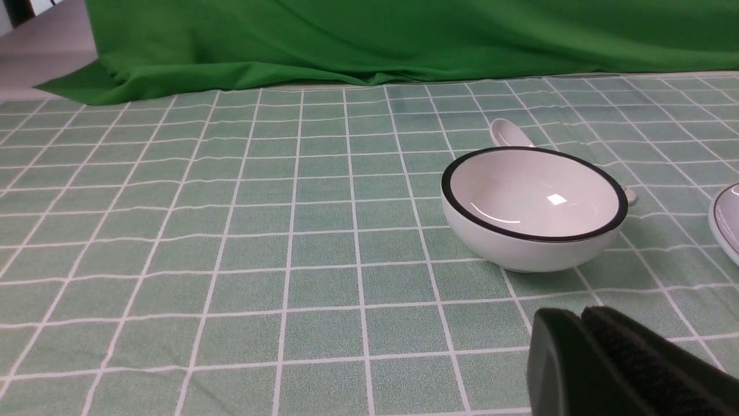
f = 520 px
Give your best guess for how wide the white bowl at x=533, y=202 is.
Roughly 4.2 in.
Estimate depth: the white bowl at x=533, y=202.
I'd estimate 14.3 in.
